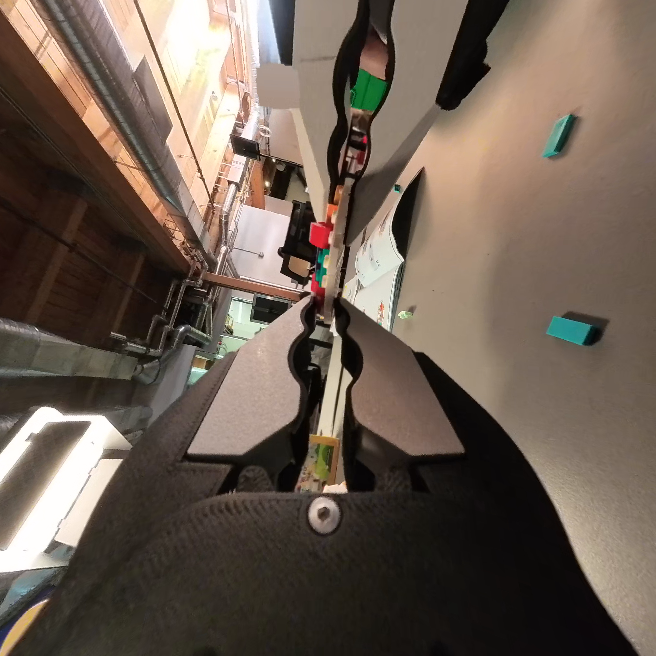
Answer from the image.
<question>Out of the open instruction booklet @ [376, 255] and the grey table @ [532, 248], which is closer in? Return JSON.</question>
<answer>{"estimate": "grey table"}</answer>
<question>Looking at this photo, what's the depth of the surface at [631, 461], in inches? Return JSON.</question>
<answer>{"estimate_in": 3.2}</answer>
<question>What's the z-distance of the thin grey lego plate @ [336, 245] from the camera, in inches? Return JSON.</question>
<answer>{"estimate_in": 4.4}</answer>
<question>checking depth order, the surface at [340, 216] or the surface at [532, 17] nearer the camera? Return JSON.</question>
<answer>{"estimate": "surface at [340, 216]"}</answer>
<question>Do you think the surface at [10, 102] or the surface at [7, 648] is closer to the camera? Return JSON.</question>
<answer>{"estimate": "surface at [7, 648]"}</answer>
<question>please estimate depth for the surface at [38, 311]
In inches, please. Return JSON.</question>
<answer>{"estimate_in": 102.3}</answer>
